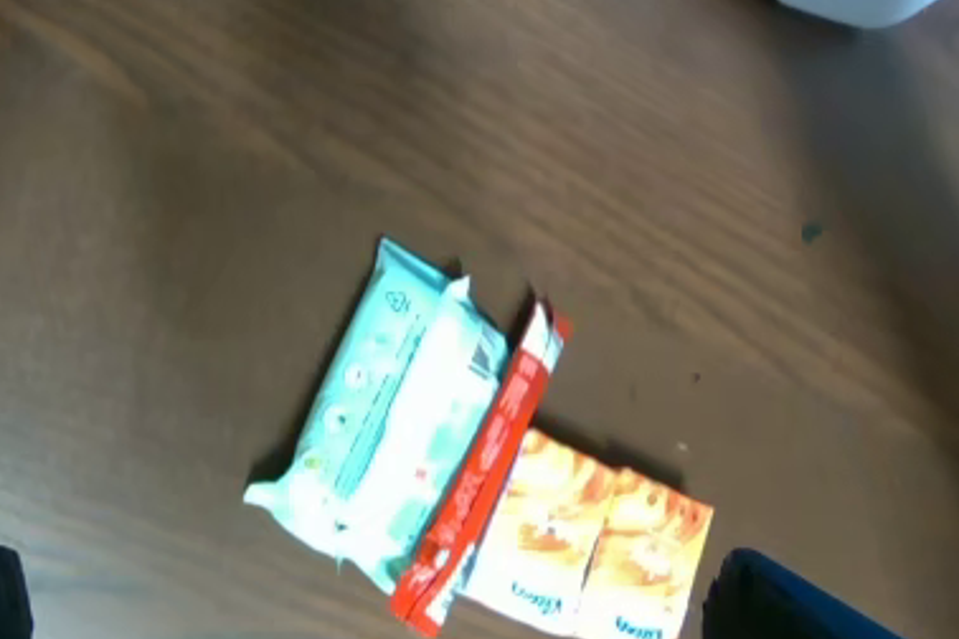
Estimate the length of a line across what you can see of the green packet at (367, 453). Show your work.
Actual size ≈ 13.3 cm
Endpoints: (314, 550), (464, 276)
Size in pixels = √((464 - 314)² + (550 - 276)²) = 312 px
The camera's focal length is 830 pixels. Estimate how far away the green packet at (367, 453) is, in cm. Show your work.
Depth = focal length · actual size / size in pixels = 830 · 13.3 / 312 = 35.4 cm
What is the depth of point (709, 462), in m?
0.41
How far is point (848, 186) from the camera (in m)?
0.46
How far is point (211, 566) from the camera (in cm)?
32.8
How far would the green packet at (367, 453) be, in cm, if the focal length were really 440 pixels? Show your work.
Depth = focal length · actual size / size in pixels = 440 · 13.3 / 312 = 18.8 cm
